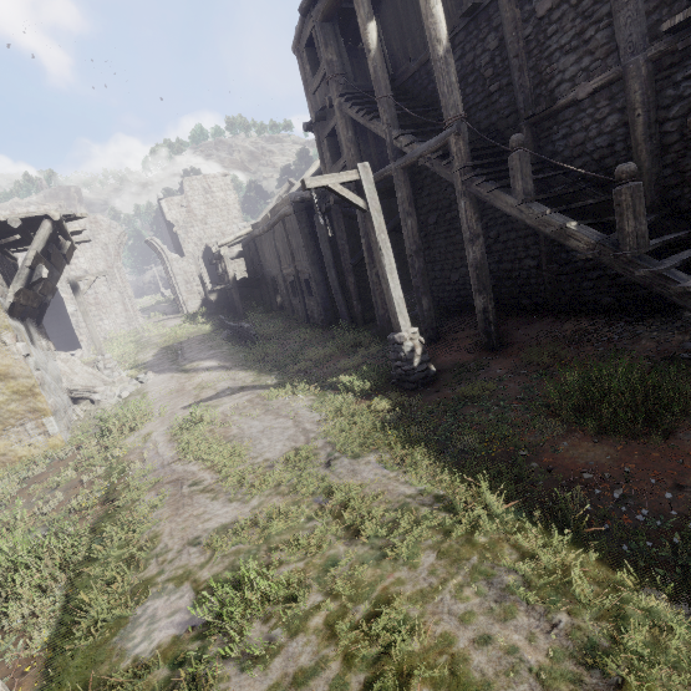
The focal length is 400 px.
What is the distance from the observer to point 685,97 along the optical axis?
21.9 feet

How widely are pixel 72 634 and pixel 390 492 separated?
3890mm

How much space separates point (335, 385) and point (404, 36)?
35.2 ft

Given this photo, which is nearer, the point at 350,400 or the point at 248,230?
the point at 350,400

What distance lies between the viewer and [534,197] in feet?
25.0

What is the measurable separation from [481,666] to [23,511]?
8525 millimetres

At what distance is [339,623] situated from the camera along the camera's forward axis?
139 inches

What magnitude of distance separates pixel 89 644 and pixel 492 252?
11692 millimetres

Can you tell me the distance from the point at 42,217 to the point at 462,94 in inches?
482

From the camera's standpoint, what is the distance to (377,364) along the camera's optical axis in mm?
11087

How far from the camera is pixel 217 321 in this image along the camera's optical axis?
2700cm

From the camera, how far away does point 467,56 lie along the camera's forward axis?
1029 centimetres

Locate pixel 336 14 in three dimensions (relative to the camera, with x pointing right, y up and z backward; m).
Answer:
(-0.25, 10.09, -12.13)

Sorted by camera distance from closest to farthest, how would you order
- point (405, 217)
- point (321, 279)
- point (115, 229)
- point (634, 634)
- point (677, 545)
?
point (634, 634)
point (677, 545)
point (405, 217)
point (321, 279)
point (115, 229)

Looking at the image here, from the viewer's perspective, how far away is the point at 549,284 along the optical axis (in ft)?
33.0

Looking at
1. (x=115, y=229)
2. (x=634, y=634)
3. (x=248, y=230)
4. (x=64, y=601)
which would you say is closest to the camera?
(x=634, y=634)

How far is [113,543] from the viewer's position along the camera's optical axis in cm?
594

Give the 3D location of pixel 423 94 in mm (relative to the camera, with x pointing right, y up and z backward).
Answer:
(2408, 7664, -12059)

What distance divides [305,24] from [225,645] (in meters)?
16.0

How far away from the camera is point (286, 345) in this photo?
16.6 meters

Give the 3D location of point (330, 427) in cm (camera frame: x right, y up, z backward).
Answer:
(-27, -157, -764)

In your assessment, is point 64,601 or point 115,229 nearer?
point 64,601

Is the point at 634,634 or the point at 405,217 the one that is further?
the point at 405,217
